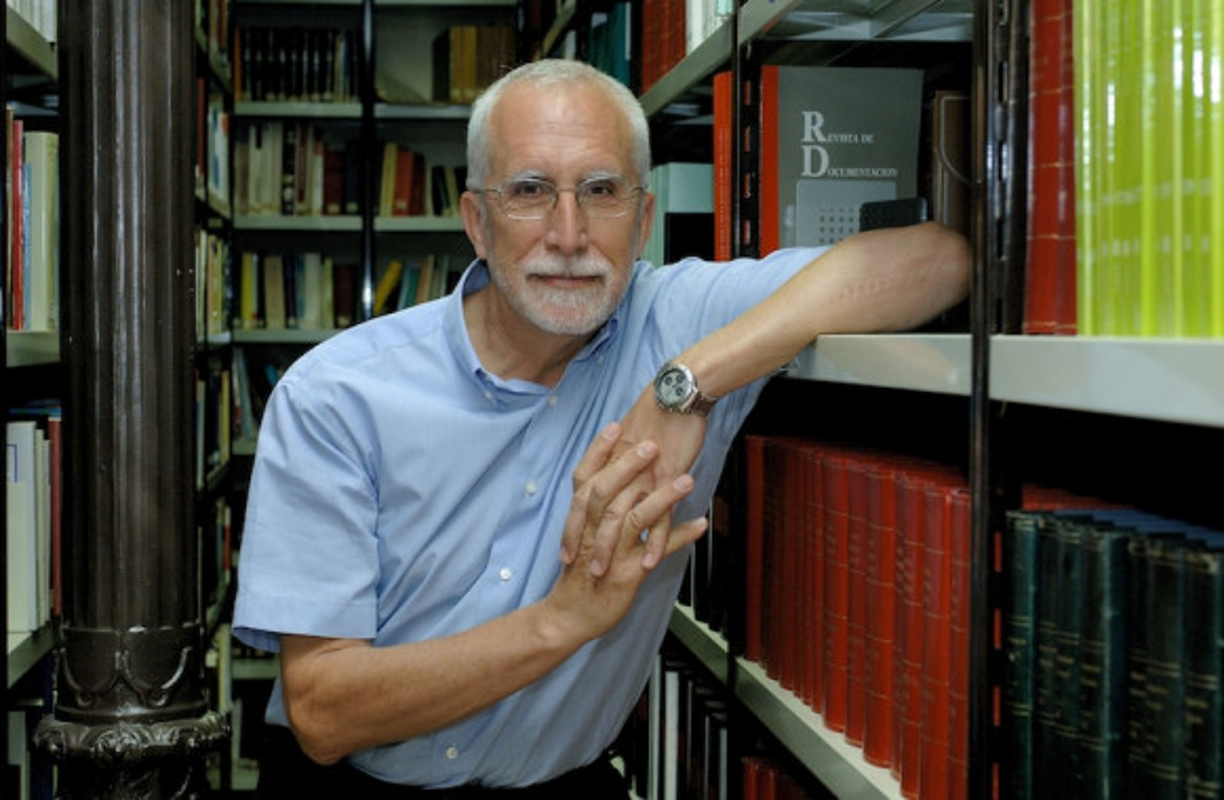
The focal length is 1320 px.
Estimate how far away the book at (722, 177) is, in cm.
176.7
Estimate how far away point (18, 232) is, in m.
1.834
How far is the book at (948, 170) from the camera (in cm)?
127.1
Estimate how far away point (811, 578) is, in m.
1.381
